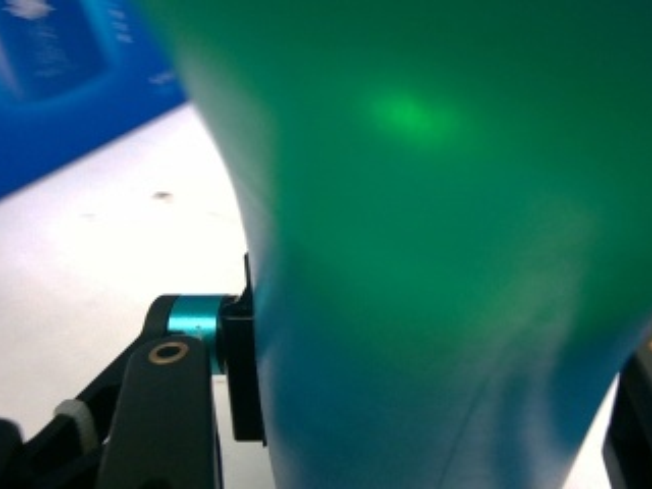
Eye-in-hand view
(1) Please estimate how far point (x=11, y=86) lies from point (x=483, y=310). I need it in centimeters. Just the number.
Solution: 30
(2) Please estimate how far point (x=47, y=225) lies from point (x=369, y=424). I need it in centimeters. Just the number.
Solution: 26
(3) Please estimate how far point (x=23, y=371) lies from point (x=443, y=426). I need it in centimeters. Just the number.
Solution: 19
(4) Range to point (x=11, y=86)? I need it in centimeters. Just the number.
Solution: 26
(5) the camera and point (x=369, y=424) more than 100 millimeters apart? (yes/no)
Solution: No.
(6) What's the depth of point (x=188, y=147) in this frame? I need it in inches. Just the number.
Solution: 12
